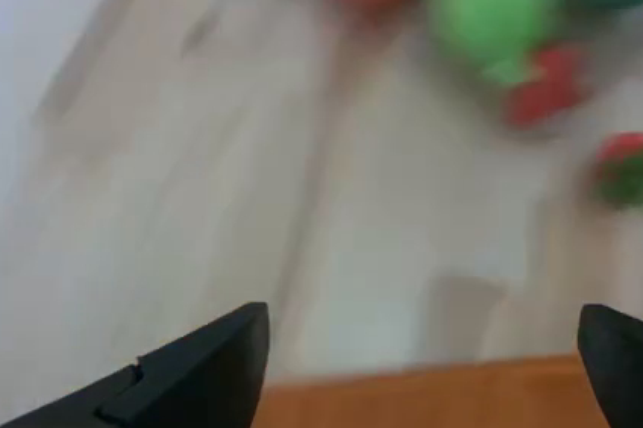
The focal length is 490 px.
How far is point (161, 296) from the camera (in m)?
0.187
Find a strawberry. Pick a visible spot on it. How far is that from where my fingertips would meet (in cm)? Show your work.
Where the fingertips would meet: pixel (427, 324), depth: about 11.0 cm
Strawberry: pixel (639, 167), depth: about 21.7 cm
Forward = object depth - fingertip depth = 21.7 - 11.0 = 10.7 cm
Right of the fingertips: about 10.4 cm
Down from the fingertips: about -5.0 cm
Distance = sqrt(forward^2 + right^2 + down^2) = sqrt(10.7^2 + 10.4^2 + (-5.0)^2) = 15.7 cm
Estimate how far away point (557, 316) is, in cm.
21.2
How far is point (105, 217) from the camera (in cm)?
19.3
